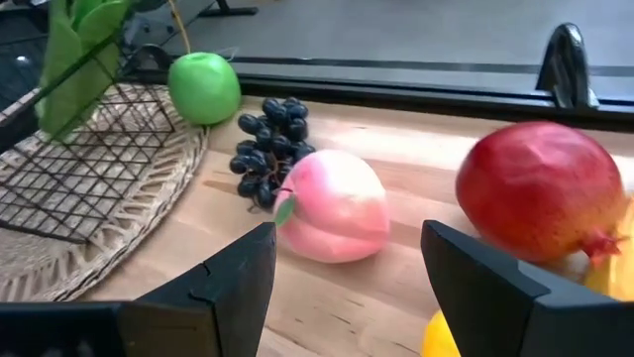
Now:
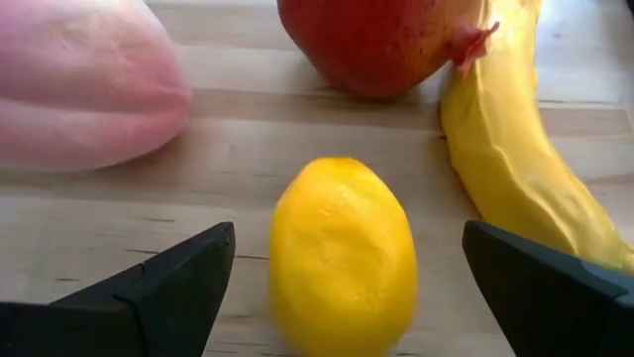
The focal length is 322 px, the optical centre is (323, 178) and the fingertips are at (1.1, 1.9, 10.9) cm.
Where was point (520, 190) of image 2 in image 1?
out of view
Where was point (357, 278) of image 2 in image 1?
out of view
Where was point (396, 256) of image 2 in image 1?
out of view
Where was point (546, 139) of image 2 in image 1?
out of view
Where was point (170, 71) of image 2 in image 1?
[382, 220]
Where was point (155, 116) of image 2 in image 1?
[368, 241]
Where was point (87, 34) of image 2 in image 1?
[354, 202]
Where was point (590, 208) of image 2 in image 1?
out of view
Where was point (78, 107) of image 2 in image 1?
[340, 234]
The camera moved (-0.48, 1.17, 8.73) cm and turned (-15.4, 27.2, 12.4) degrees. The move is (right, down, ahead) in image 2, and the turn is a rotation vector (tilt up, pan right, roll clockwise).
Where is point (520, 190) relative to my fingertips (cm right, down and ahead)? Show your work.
In image 1: out of view, so can't triangulate
Estimated depth ≈ 11.4 cm
Right of the camera = (x - centre x) * depth / focal length = (520 - 323) * 11.4 / 322 = 7.0 cm
Down from the camera = (y - centre y) * depth / focal length = (190 - 178) * 11.4 / 322 = 0.4 cm
Offset = (right, down, depth) - fingertips = (7.0, 0.4, 11.4) - (1.1, 1.9, 10.9) = (5.9, -1.5, 0.5) cm
Between the fingers? no
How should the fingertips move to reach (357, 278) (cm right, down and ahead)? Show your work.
In image 1: out of view, so can't triangulate
Estimated depth ≈ 8.8 cm
Right of the camera = (x - centre x) * depth / focal length = (357 - 323) * 8.8 / 322 = 0.9 cm
Down from the camera = (y - centre y) * depth / focal length = (278 - 178) * 8.8 / 322 = 2.7 cm
Offset = (right, down, depth) - fingertips = (0.9, 2.7, 8.8) - (1.1, 1.9, 10.9) = (-0.2, 0.8, -2.1) cm
Between the fingers? yes
